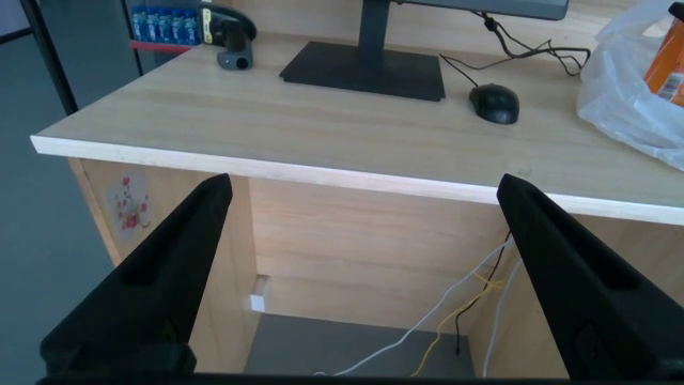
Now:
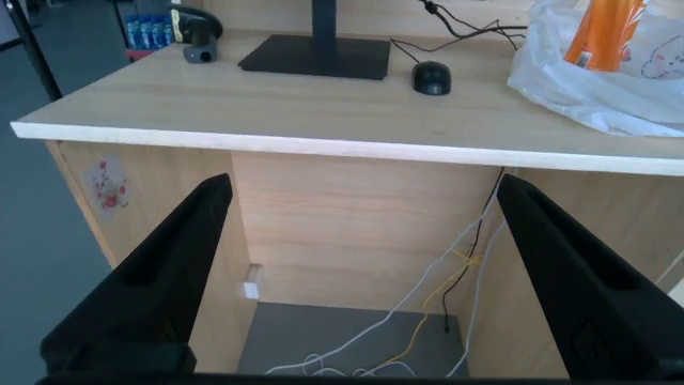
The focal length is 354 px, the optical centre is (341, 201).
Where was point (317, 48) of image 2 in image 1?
[363, 60]
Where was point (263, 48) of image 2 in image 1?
[303, 57]
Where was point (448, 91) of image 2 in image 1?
[516, 119]
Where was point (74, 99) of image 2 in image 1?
[100, 109]
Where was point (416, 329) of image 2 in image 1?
[428, 349]
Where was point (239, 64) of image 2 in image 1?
[281, 75]
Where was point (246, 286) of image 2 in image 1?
[252, 298]
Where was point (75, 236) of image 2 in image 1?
[69, 234]
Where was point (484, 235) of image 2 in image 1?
[506, 258]
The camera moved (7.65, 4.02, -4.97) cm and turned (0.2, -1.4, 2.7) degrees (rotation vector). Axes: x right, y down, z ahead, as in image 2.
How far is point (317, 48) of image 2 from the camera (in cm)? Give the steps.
In image 1: (363, 60)
Lens distortion: small
Corrected for the turn = (363, 60) rotated by (-0.2, 1.4, -2.7) degrees = (365, 60)
Shift in x = 365 − 317 = 48 px
Pixels from centre = 365 − 341 = 24 px
Depth = (focal length × move right − pixels from centre × move ahead) ÷ shift = (354 × 7.65 − 24 × (-4.97)) ÷ 48 = (2708.1 − (-119.28)) ÷ 48 = 2827.38 ÷ 48 = 58.9 cm
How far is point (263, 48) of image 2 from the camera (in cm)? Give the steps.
In image 1: (303, 57)
Lens distortion: small
Corrected for the turn = (303, 57) rotated by (-0.2, 1.4, -2.7) degrees = (305, 61)
Shift in x = 305 − 263 = 42 px
Pixels from centre = 305 − 341 = -36 px
Depth = (focal length × move right − pixels from centre × move ahead) ÷ shift = (354 × 7.65 − (-36) × (-4.97)) ÷ 42 = (2708.1 − 178.92) ÷ 42 = 2529.18 ÷ 42 = 60.2 cm
